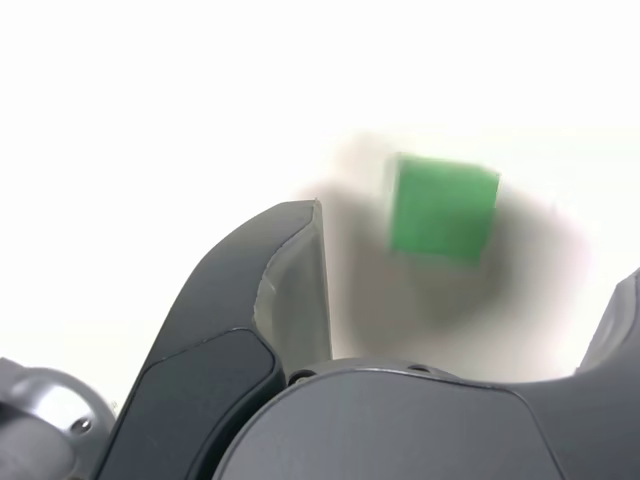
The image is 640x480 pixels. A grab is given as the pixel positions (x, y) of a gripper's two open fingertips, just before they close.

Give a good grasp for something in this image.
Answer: [[370, 193], [503, 203]]

